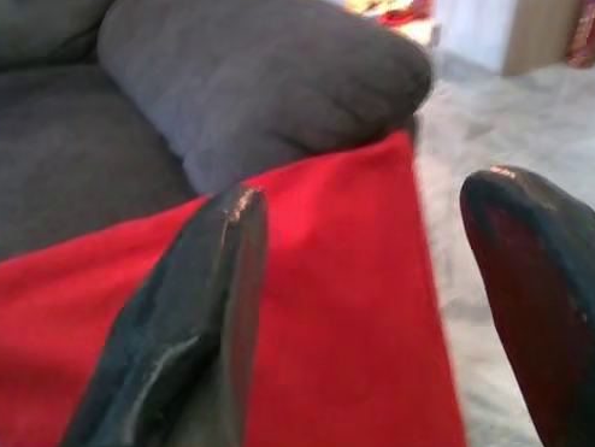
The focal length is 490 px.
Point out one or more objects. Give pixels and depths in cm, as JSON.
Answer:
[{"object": "red cloth", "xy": [334, 283], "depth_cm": 39.5}]

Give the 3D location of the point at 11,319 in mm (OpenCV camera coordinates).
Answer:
(-192, 64, 326)

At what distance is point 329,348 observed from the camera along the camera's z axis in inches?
15.18

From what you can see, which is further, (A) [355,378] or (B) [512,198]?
(A) [355,378]

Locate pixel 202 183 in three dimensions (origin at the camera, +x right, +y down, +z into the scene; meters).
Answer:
(-0.093, -0.040, 0.475)

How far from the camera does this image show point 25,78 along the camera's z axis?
750mm

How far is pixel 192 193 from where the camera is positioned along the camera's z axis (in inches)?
19.61

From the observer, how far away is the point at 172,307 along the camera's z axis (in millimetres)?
62

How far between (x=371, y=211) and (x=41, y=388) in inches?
11.13

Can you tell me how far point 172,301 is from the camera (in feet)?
0.205

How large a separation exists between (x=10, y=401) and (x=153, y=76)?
0.398 meters

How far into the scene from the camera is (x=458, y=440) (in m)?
0.461

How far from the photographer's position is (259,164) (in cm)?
43.3

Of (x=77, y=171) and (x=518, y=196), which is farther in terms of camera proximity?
(x=77, y=171)

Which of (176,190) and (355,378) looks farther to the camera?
(176,190)

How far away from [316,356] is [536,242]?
324 mm

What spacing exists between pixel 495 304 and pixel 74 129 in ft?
1.864

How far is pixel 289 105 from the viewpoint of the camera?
43.2 cm
